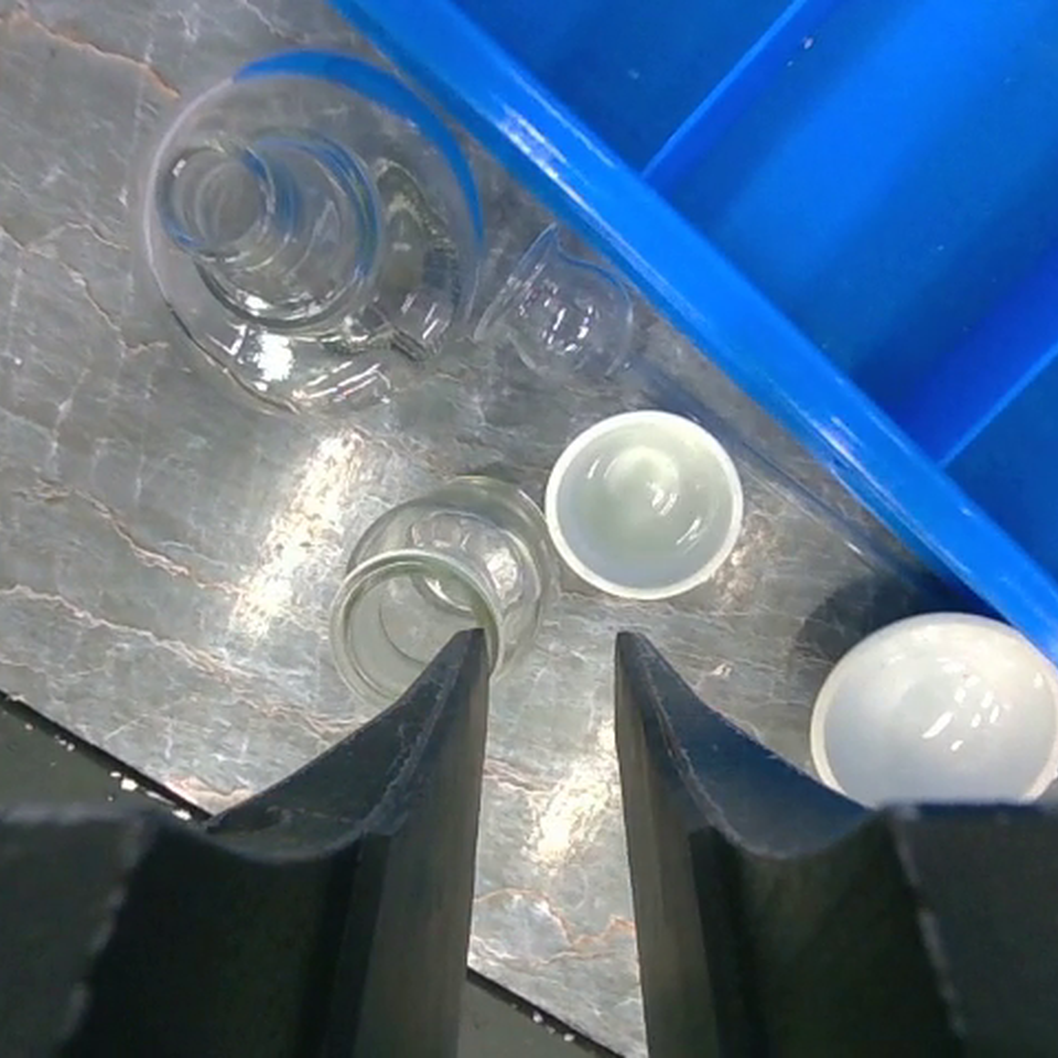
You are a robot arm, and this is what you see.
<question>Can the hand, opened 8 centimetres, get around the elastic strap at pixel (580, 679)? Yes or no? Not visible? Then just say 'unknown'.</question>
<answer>unknown</answer>
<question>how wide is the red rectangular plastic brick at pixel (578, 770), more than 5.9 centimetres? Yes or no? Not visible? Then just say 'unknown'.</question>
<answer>unknown</answer>
